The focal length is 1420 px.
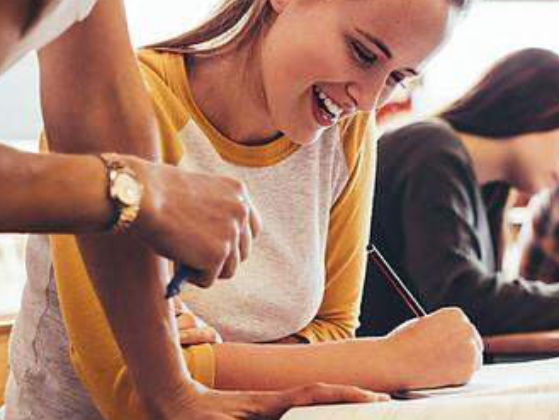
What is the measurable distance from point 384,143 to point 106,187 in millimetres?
1524

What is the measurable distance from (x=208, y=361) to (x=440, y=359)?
24 centimetres

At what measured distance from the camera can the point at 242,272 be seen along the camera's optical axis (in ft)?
4.90

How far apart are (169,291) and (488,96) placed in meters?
1.71

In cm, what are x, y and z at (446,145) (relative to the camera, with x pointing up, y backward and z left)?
(10, -231, -27)

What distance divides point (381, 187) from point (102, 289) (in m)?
1.13

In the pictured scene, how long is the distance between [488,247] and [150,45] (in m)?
1.07

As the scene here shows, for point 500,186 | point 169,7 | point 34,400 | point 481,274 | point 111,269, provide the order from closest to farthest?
point 111,269 → point 34,400 → point 481,274 → point 500,186 → point 169,7

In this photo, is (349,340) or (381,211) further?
(381,211)

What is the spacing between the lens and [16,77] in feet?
9.89

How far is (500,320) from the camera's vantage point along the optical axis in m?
2.20

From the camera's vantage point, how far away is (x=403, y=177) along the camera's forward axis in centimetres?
226

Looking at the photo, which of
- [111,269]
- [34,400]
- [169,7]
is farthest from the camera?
[169,7]

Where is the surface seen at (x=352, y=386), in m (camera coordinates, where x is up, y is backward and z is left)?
(-0.16, -1.30, -0.07)

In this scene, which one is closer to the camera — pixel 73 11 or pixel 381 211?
pixel 73 11

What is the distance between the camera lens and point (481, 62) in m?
5.89

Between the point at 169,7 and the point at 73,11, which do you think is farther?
the point at 169,7

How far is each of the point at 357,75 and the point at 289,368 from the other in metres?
0.32

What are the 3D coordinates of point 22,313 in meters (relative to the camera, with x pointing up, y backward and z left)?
(-0.10, -1.43, 0.26)

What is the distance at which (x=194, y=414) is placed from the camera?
1.14m

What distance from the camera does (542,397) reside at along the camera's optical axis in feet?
3.63

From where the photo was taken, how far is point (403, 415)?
1068 millimetres

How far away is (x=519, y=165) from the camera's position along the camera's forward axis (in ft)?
8.50
